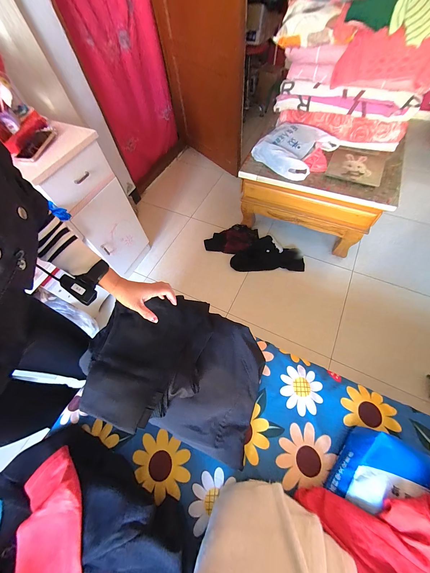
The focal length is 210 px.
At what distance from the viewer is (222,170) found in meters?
1.809

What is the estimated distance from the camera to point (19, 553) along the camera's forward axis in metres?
0.411

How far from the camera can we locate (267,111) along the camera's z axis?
2099mm

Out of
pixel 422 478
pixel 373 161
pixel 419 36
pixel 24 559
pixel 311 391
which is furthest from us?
pixel 373 161

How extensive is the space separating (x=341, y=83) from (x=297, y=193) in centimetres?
50.3

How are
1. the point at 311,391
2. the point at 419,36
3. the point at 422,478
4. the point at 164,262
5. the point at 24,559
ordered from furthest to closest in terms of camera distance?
the point at 164,262 → the point at 419,36 → the point at 311,391 → the point at 422,478 → the point at 24,559

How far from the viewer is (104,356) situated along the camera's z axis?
0.498 m

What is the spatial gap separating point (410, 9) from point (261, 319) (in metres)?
1.420

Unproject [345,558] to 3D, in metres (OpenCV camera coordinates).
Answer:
(0.256, 0.533, 0.417)

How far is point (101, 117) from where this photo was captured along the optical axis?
1273mm

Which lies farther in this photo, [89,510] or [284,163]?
[284,163]

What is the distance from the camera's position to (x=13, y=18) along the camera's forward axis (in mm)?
817

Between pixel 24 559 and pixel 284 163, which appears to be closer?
pixel 24 559

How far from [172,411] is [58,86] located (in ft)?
4.855

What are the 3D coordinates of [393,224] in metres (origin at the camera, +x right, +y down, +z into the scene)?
(1.256, -0.434, 1.497)

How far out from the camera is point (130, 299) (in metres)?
0.457

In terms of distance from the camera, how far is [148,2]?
129.9cm

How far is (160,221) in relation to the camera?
5.672 ft

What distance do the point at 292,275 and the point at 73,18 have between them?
1744 mm

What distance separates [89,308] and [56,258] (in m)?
1.055

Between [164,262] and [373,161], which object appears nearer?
[373,161]

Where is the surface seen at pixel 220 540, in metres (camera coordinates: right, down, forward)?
(0.010, 0.504, 0.422)

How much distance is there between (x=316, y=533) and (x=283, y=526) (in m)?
0.071
